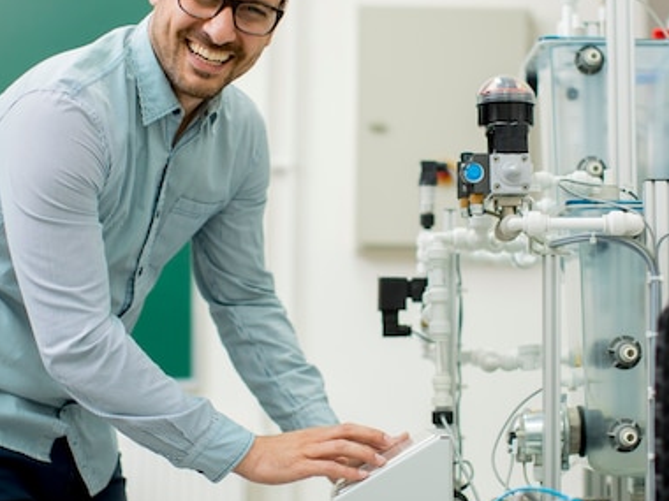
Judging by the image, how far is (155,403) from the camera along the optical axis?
1.48 metres

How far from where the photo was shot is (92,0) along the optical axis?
11.2 ft

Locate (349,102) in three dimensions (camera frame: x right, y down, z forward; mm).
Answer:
(49, -481, 3448)

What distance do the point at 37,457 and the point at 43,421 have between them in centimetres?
6

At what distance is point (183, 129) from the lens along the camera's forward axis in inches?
68.9

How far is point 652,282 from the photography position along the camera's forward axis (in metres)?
1.59

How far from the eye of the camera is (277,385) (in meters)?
1.90

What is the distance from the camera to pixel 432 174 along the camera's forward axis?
216 centimetres

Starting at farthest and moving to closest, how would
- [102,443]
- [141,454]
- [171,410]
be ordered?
[141,454] > [102,443] > [171,410]

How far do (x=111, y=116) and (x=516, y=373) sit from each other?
2.09m

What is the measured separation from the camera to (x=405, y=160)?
3.37m

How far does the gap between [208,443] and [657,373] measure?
0.66 m

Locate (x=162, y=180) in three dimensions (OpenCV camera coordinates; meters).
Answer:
(-0.28, -0.11, 1.72)

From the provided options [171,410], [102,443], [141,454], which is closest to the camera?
[171,410]

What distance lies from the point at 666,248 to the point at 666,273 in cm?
4

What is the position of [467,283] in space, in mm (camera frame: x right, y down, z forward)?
(427, 107, 3409)

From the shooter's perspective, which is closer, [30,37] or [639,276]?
[639,276]

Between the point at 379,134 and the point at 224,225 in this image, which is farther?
the point at 379,134

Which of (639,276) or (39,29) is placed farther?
(39,29)

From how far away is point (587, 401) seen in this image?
1.95m

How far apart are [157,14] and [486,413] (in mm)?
2073

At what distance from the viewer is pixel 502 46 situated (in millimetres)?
3381

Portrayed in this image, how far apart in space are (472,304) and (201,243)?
1.58 meters
